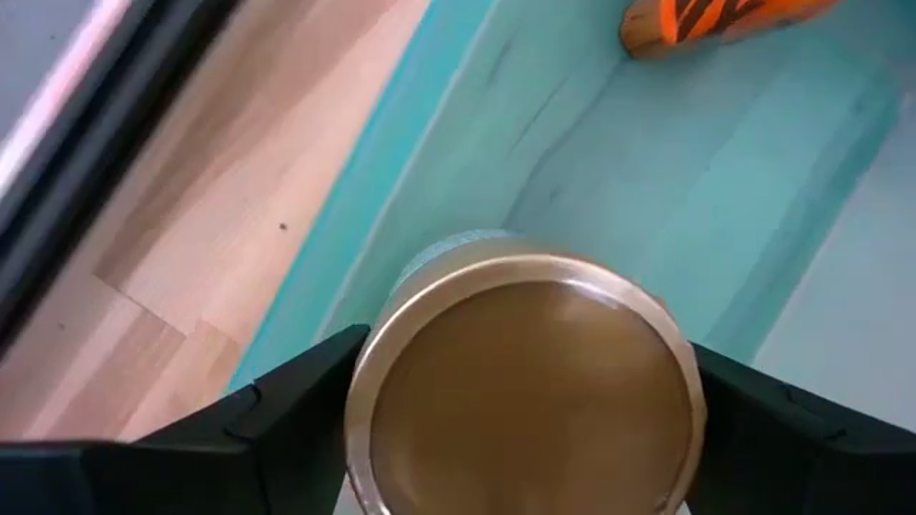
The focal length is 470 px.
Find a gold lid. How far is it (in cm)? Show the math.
Pixel: (523, 379)
Opposite edges: (354, 373), (699, 373)
Apparent size = 699 - 354 = 345 px
Real size ~ 5.7 cm
Depth = focal length * real size / apparent size = 470 * 5.7 / 345 = 7.8 cm
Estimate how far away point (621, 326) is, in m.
0.076
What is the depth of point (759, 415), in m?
0.067
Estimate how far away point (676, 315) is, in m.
0.195
